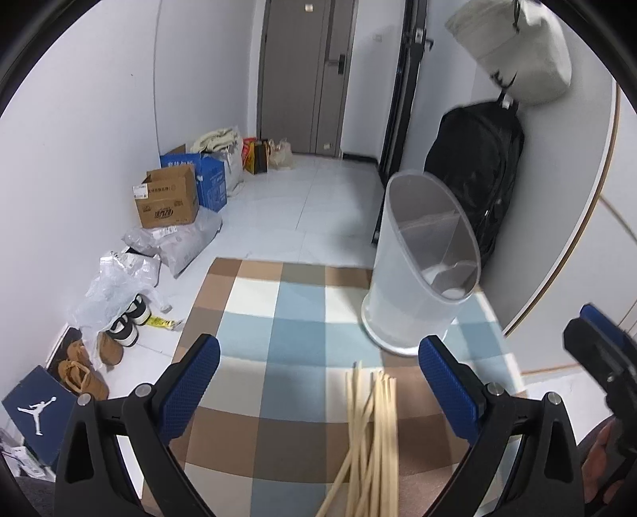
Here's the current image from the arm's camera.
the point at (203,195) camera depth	108.7 cm
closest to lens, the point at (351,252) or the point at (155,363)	the point at (155,363)
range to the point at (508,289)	38.0 cm
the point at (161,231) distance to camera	87.6 cm
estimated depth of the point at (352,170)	204.1 cm
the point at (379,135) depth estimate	205.6 cm
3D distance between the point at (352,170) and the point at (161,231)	168.5 cm
